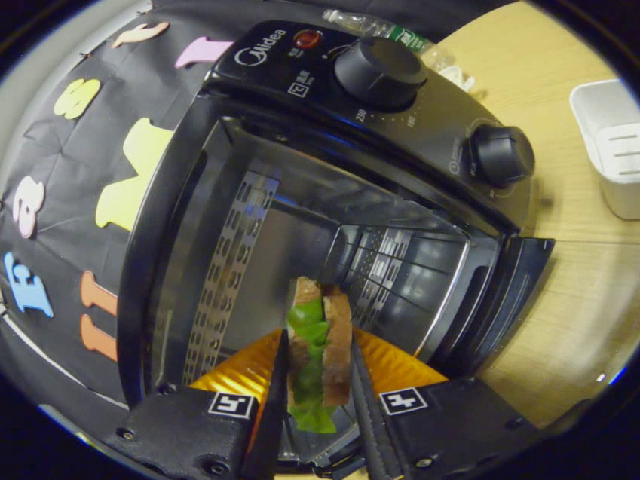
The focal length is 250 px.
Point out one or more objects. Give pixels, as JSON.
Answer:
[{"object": "dropped door", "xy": [516, 297]}]

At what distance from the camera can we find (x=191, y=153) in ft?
0.24

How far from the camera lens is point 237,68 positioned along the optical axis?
59 mm

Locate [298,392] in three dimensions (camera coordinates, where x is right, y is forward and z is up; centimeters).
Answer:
(-1.0, 10.5, -9.3)

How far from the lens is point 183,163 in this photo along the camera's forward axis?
7.4cm

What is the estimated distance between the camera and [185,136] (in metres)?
0.07

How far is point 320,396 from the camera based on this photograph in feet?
0.34

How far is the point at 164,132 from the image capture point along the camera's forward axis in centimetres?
46.7

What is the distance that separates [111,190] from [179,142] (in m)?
0.65

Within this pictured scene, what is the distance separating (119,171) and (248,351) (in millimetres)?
667

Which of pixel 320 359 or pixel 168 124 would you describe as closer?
pixel 320 359

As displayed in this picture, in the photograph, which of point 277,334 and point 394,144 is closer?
point 394,144

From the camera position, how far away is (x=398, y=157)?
0.08m

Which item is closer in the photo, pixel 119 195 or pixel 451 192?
pixel 451 192

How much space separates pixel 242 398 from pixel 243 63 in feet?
0.42

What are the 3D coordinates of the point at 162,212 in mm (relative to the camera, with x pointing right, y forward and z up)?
(-58, 75, 11)

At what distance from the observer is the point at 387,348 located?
11.1 cm

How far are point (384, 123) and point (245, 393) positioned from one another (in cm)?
12.3
